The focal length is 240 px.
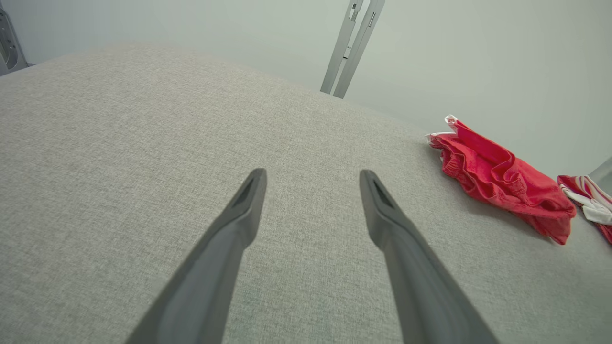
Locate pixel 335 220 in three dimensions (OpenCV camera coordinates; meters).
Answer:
(0.027, 0.051, 0.209)

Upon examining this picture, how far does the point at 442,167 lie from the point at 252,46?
1.996 ft

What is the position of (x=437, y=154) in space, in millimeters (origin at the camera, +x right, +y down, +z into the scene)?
(203, -15, 358)

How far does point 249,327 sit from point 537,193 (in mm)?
337

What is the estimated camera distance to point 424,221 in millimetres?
239

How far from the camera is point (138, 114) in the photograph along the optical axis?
242 mm

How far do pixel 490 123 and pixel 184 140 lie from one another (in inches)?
34.50

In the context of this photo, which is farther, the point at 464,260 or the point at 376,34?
the point at 376,34

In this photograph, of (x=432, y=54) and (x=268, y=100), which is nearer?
(x=268, y=100)

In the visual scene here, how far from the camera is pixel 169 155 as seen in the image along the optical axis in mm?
212

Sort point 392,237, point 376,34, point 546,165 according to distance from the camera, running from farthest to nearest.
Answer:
point 546,165, point 376,34, point 392,237

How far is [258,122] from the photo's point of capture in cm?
28.6

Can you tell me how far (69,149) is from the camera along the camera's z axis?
19.0 centimetres

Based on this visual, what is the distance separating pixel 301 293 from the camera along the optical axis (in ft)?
0.532

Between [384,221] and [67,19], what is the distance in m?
1.066

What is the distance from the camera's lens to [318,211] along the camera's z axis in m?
0.211

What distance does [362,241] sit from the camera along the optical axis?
20.2 cm

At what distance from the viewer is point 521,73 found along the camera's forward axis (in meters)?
0.631

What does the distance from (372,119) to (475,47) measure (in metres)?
0.465

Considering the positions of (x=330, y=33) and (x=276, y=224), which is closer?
(x=276, y=224)

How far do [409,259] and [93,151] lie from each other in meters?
0.253

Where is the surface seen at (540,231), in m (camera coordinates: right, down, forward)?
(0.296, 0.087, 0.279)

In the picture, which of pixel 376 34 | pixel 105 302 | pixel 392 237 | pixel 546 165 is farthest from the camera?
pixel 546 165
